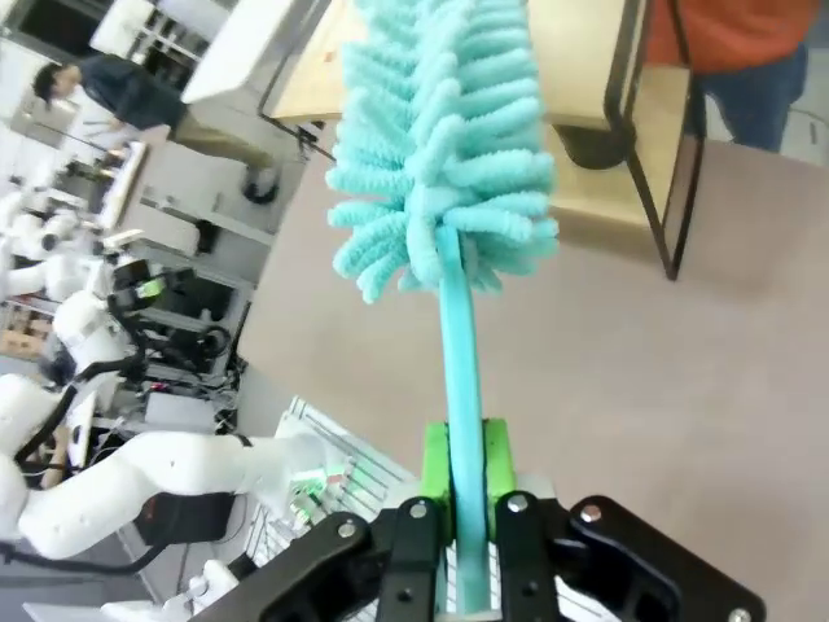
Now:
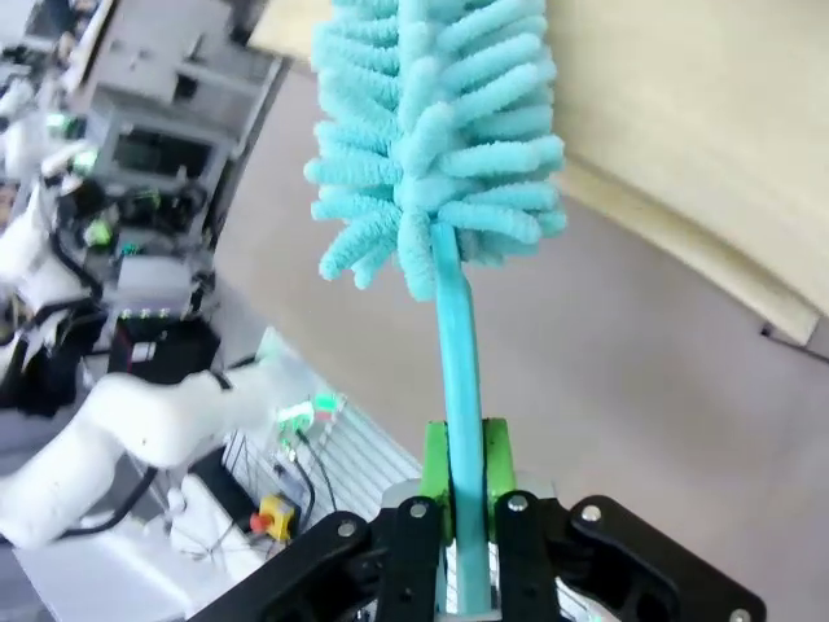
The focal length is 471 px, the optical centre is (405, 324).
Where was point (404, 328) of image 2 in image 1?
[395, 365]
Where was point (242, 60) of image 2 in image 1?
[257, 215]
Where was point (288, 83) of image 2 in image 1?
[297, 201]
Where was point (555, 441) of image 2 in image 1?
[525, 425]
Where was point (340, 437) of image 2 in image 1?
[349, 498]
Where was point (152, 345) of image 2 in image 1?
hidden
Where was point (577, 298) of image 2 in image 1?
[522, 306]
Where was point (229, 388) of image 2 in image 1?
[251, 445]
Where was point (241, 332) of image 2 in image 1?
hidden
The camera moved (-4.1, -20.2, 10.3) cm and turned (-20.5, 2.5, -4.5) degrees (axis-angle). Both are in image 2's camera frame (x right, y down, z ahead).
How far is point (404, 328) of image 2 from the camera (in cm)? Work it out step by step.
Match in image 1: (395, 365)
Lens distortion: small
Corrected for the turn = (395, 365) rotated by (20.5, -2.5, 4.5) degrees = (377, 191)
Parallax in y = 191 − 328 = -137 px
Pixels from centre = 191 − 324 = -133 px
Depth = (focal length × move down − pixels from centre × move ahead) ÷ parallax = (471 × (-20.2) − (-133) × 10.3) ÷ (-137) = (-9514.2 − (-1369.9)) ÷ (-137) = -8144.3 ÷ (-137) = 59.4 cm
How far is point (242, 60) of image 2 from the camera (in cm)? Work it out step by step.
Match in image 1: (257, 215)
Lens distortion: too large to triangulate
Estimated depth ≈ 202.3 cm
